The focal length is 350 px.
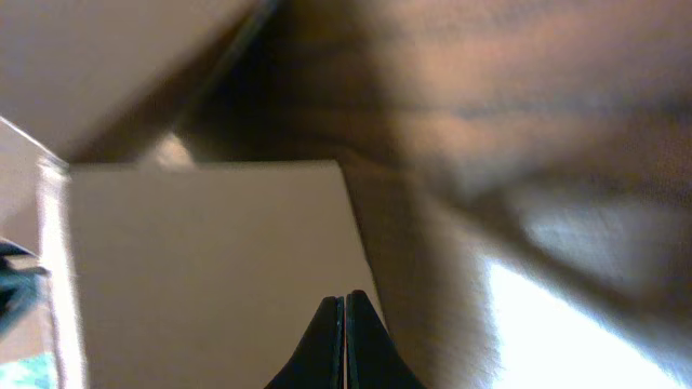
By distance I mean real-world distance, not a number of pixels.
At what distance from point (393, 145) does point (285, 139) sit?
71 millimetres

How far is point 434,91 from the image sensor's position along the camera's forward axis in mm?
118

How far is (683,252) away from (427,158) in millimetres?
69

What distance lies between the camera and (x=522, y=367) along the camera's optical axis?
0.345 ft

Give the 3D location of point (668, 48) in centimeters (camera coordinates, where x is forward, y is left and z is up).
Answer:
(7.5, -7.0, 3.1)

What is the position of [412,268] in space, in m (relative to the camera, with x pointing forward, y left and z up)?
(0.132, -0.026, -0.028)

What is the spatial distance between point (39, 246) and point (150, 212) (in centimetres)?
28.0

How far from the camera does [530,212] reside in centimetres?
9.9

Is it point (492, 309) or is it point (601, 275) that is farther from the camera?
point (492, 309)

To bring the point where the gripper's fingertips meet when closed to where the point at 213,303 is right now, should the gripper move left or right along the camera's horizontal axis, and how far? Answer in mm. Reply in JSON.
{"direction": "left", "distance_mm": 39}

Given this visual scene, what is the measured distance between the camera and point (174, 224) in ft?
0.35

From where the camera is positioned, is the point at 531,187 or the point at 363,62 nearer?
the point at 531,187

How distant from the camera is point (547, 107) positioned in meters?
0.09

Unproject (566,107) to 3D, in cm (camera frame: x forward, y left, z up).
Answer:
(9.0, -5.8, 2.2)

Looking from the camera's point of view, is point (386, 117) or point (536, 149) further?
point (386, 117)

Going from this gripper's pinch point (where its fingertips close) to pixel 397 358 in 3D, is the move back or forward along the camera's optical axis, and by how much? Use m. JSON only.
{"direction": "back", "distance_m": 0.035}

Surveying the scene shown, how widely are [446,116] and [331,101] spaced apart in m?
0.06

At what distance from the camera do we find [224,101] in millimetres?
230

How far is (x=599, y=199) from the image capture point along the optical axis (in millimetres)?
87

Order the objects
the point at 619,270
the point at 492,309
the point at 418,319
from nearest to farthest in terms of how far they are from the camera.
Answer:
1. the point at 619,270
2. the point at 492,309
3. the point at 418,319

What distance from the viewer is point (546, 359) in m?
0.10

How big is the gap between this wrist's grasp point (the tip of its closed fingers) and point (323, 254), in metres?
0.04

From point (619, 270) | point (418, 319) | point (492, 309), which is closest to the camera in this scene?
point (619, 270)

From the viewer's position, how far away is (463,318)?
11.8 centimetres

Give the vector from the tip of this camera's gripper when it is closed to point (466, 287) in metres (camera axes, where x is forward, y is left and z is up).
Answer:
(0.021, -0.041, 0.003)

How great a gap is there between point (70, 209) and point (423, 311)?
11.6 centimetres

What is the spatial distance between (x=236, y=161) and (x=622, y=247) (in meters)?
0.20
